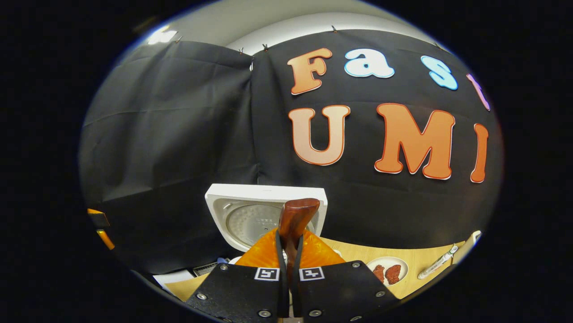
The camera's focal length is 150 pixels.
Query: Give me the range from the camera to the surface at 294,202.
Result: around 4.4 inches
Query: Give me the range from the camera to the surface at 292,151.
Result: around 30.7 inches
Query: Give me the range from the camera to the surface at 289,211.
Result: around 4.1 inches
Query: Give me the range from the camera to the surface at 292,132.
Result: around 29.7 inches
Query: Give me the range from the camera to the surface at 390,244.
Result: around 18.7 inches
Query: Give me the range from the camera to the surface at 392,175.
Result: around 18.8 inches
